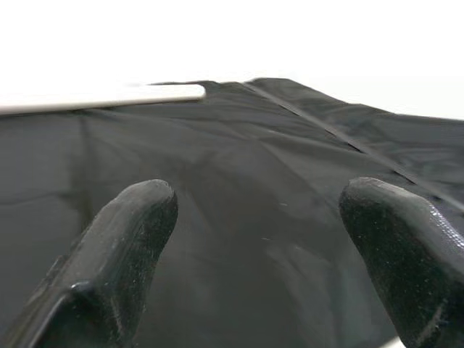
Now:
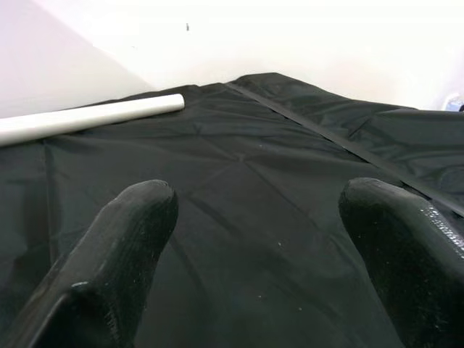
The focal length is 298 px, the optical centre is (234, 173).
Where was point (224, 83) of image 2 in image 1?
[240, 83]
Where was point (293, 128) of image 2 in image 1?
[301, 122]
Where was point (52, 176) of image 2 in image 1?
[87, 139]
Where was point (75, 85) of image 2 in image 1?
[107, 68]
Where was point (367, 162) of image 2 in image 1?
[365, 153]
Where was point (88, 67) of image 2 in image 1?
[122, 53]
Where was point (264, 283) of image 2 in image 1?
[273, 226]
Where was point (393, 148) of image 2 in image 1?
[388, 144]
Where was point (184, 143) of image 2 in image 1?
[204, 124]
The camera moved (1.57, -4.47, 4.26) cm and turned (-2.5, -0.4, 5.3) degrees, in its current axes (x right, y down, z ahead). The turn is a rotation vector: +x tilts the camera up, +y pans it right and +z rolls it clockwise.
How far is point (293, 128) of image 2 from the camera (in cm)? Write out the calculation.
Same point in image 1: (301, 122)
Lens distortion: small
Without the rotation = (301, 122) rotated by (2.5, 0.4, -5.3) degrees = (298, 102)
Disparity in y = 102 - 128 = -26 px
Pixels from centre = 102 - 173 = -71 px
Depth = (focal length * move down - pixels from centre * move ahead) / disparity = (298 * (-4.47) - (-71) * 4.26) / (-26) = (-1332.06 - (-302.46)) / (-26) = -1029.6 / (-26) = 39.6 cm
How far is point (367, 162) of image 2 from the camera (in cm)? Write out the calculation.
Same point in image 1: (365, 153)
Lens distortion: small
Without the rotation = (365, 153) rotated by (2.5, 0.4, -5.3) degrees = (365, 128)
Disparity in y = 128 - 162 = -34 px
Pixels from centre = 128 - 173 = -45 px
Depth = (focal length * move down - pixels from centre * move ahead) / disparity = (298 * (-4.47) - (-45) * 4.26) / (-34) = (-1332.06 - (-191.7)) / (-34) = -1140.36 / (-34) = 33.5 cm
